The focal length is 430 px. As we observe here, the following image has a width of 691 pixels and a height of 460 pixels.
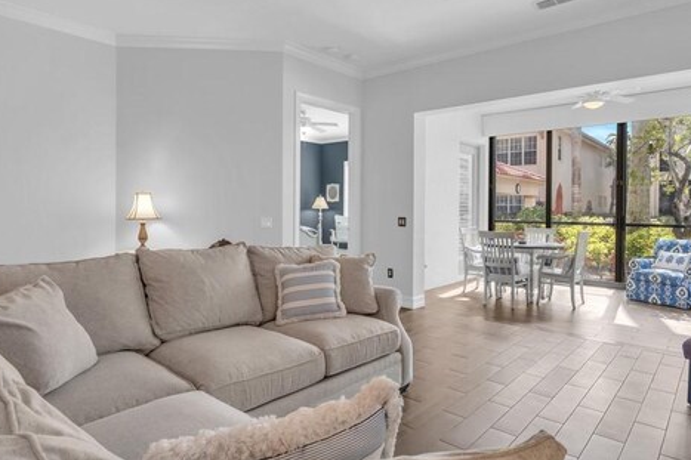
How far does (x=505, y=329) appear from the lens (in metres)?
4.30

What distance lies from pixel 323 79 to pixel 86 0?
2.34m

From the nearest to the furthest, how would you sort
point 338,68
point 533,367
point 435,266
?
point 533,367 < point 338,68 < point 435,266

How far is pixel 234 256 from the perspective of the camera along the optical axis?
2787 mm

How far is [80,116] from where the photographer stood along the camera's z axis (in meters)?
4.30

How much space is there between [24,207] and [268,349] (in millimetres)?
3093

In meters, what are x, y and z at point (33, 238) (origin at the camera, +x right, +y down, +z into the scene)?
(-2.74, 0.07, 4.08)

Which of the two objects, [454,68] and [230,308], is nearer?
[230,308]

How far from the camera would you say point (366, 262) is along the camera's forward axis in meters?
3.02

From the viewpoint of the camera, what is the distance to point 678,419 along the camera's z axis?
8.04ft

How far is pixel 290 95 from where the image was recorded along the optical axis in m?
4.69

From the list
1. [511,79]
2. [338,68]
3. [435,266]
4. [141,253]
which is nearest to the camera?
[141,253]

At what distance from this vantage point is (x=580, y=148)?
22.7 ft

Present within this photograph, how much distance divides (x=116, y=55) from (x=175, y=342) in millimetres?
3519

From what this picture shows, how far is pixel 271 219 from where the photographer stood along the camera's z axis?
4665mm

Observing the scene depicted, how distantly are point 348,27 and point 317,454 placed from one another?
4.15 meters

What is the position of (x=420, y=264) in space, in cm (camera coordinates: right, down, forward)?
(95, 41, 532)

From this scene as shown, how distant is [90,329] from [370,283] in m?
1.59

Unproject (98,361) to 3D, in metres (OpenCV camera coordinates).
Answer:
(-1.10, 0.59, 2.07)

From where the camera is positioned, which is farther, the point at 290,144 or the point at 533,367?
the point at 290,144

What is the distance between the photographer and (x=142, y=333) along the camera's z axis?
2307 millimetres

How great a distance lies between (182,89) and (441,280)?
4494 mm

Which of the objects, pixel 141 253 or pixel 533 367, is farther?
pixel 533 367
